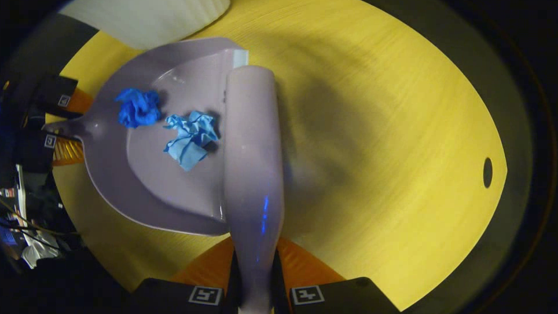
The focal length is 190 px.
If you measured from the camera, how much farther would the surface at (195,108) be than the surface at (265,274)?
7.9 centimetres
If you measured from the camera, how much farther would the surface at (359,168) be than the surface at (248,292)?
8.3 centimetres
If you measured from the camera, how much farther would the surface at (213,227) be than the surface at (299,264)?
5.7 centimetres
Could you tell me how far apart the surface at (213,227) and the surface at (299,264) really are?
9.2 centimetres
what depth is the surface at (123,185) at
14.4 centimetres
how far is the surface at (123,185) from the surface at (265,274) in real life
17.7 centimetres
